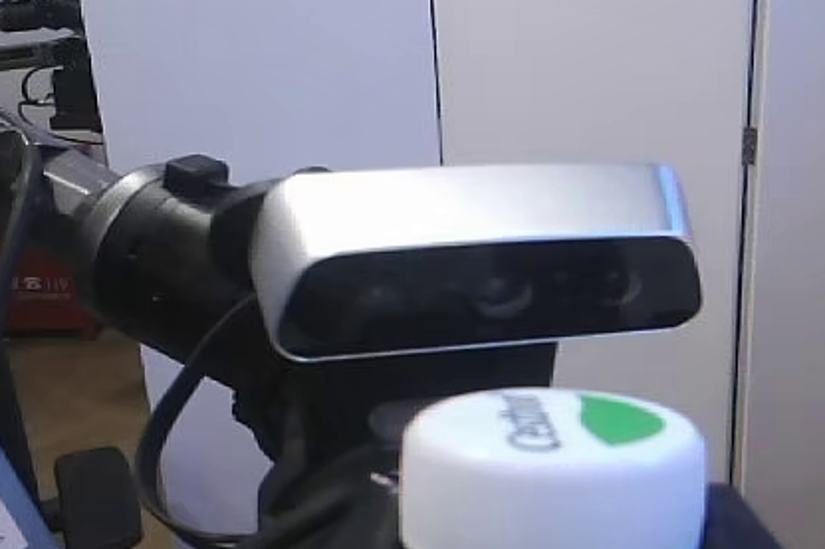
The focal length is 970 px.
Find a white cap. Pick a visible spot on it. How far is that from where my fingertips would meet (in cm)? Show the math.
Where the fingertips would meet: pixel (544, 506), depth ~ 12.1 cm
White cap: pixel (552, 504), depth ~ 8.9 cm
Ahead = object depth - fingertip depth = 8.9 - 12.1 = -3.2 cm
Right of the fingertips ~ 0.1 cm
Down from the fingertips ~ -0.7 cm
Distance = sqrt(ahead**2 + right**2 + down**2) = sqrt((-3.2)**2 + 0.1**2 + (-0.7)**2) = 3.3 cm
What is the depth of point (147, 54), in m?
1.168
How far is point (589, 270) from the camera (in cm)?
19.4
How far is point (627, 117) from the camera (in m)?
1.201
